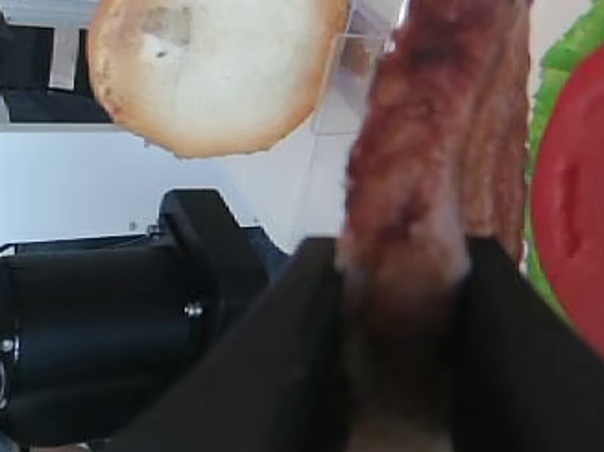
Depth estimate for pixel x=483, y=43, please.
4.4 in
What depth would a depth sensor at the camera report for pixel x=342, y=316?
4.3 in
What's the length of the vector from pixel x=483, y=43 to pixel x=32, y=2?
48.4 in
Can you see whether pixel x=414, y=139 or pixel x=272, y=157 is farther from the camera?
pixel x=272, y=157
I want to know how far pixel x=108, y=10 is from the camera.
12.1 in
